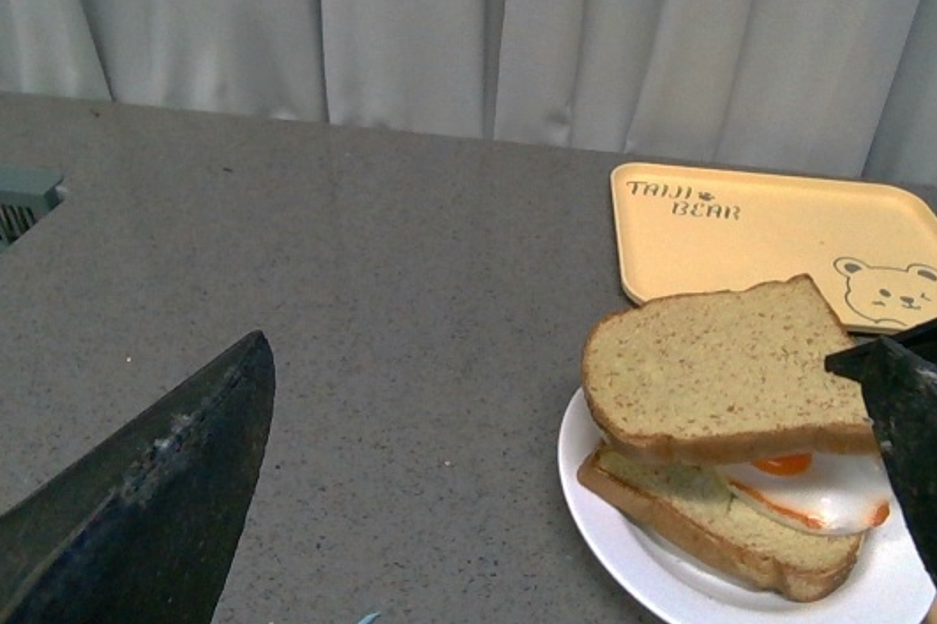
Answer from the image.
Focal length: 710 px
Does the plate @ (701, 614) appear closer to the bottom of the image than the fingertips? Yes.
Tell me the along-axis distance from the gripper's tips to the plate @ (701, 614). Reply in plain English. The remaining forward travel before the fingers are even with the plate @ (701, 614) is 4.2 in.
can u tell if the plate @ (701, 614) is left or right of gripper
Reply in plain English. Aligning the TCP with the plate @ (701, 614) requires a shift to the right.
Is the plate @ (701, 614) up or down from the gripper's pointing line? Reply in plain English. For pointing at the plate @ (701, 614), the required vertical shift in the gripper's frame is down.
